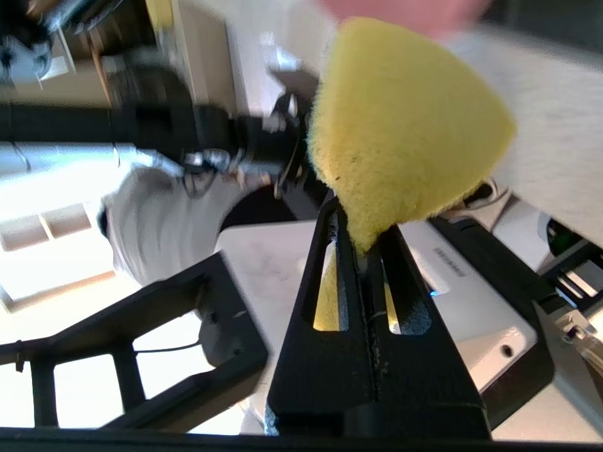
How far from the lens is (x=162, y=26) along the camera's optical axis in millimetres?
1262

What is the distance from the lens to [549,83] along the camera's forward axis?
25.0cm

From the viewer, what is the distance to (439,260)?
404 millimetres

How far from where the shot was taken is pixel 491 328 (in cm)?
35.2

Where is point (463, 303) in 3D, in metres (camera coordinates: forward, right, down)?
(0.366, 0.149, 0.071)

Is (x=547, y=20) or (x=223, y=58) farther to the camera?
(x=223, y=58)

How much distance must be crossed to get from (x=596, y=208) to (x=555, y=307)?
24.2 centimetres

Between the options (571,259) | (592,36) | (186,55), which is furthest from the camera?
(186,55)

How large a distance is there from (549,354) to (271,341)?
25.0 centimetres

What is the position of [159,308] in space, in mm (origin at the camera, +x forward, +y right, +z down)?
(295, -102, 59)

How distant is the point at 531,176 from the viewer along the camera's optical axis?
27.6 cm

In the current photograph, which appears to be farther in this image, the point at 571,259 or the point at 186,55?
the point at 186,55

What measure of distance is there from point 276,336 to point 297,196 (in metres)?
0.413

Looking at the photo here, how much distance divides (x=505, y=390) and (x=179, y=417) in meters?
0.288

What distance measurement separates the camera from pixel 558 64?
0.243m

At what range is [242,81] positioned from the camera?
1.329 metres

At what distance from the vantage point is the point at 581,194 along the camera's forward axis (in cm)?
25.0

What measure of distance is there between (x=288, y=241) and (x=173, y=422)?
0.157 meters

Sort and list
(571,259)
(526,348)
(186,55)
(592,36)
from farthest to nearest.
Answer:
(186,55) → (571,259) → (526,348) → (592,36)

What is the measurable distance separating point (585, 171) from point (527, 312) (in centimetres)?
18.5

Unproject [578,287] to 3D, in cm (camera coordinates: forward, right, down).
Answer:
(83.1, 58.8, 13.1)

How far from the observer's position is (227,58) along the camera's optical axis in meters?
1.270

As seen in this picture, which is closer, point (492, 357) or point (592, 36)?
point (592, 36)
